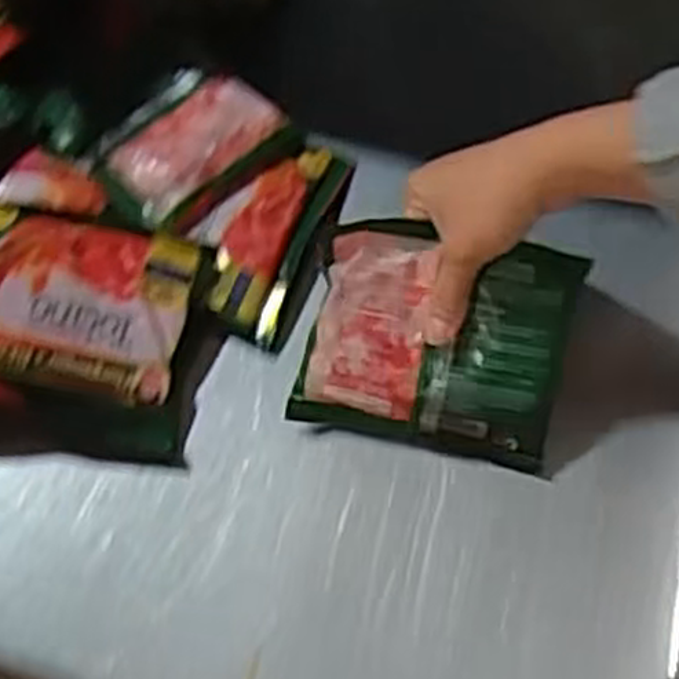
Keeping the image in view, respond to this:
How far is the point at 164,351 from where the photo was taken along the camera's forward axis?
0.644m

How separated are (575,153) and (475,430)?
183 mm

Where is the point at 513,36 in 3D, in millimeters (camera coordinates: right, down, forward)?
(129, -224, 779)

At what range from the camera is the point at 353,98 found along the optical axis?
817 mm

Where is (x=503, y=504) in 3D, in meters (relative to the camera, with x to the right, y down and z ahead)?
(0.094, 0.094, 0.638)

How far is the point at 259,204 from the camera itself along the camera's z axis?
2.267 ft

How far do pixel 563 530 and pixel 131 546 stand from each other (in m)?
0.248

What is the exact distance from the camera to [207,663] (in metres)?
0.619

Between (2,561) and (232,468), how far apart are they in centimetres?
14.1

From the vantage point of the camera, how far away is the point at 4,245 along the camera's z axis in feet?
2.056

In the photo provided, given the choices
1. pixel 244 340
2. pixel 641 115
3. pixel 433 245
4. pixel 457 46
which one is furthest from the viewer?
pixel 457 46

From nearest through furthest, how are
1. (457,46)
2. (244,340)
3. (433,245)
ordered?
(433,245), (244,340), (457,46)

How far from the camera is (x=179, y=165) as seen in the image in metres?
0.685

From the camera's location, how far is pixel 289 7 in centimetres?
76.3

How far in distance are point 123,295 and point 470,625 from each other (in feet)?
0.900

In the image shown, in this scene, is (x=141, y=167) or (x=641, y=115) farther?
(x=141, y=167)

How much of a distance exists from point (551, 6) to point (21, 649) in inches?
21.84

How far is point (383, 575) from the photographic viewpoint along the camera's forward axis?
0.635 metres

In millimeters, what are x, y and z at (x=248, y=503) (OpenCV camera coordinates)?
(-54, 95, 640)

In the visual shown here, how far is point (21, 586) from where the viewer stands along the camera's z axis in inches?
24.61

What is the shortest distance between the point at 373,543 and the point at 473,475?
0.069m

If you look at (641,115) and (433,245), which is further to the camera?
(433,245)

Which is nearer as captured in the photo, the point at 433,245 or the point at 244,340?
the point at 433,245
